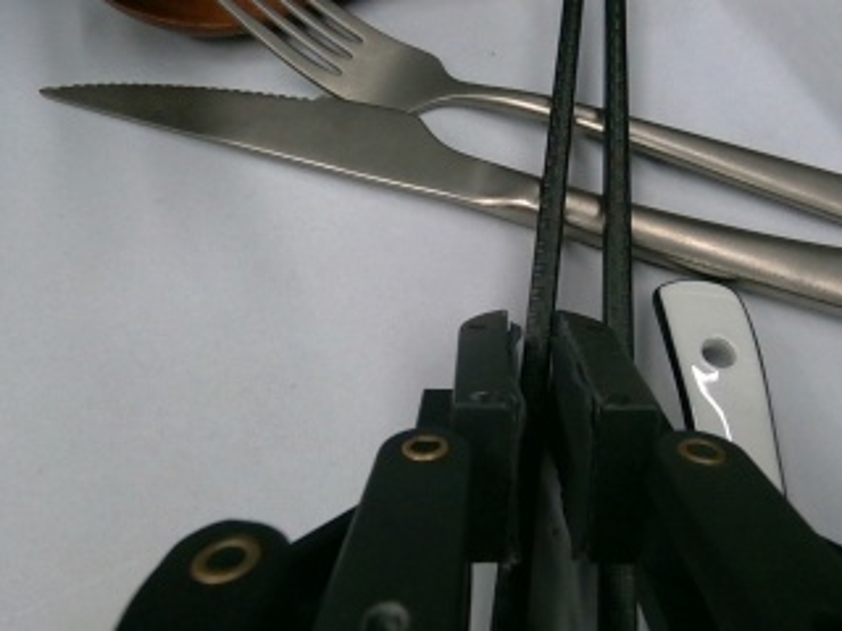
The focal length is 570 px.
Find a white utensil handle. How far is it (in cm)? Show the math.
Position in the image: (711, 382)
Endpoints: (686, 396), (760, 378)
Span in the image = √((760 − 686)² + (396 − 378)²) = 76 px
Physical span ≈ 1.3 cm
Depth = focal length × physical span / span in the image = 570 × 1.3 / 76 = 9.8 cm
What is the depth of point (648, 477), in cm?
6.7
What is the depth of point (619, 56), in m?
0.14
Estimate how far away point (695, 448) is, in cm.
6.8
